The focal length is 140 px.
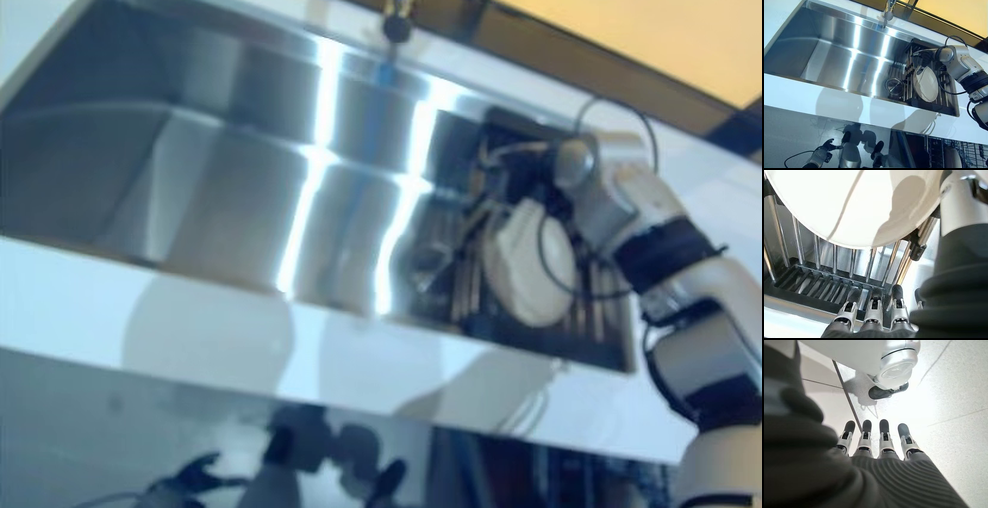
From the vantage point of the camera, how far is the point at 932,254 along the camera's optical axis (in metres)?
0.311

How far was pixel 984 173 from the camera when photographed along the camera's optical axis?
0.274m

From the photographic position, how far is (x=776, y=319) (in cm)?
25.2

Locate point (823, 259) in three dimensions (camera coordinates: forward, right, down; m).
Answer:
(0.271, -0.096, 0.010)

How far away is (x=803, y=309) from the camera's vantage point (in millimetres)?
227

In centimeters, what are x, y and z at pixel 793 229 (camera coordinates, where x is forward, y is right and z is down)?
(25.0, -13.7, -4.2)

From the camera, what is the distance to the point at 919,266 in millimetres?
289

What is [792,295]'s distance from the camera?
0.238 m

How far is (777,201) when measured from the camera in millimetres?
206

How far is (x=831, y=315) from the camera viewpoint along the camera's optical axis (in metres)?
0.218

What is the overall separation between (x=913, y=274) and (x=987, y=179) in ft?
0.794

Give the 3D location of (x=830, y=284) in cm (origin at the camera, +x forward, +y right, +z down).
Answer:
(26.8, -8.2, 5.5)

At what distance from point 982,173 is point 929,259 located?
0.650 ft

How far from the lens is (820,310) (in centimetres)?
22.3
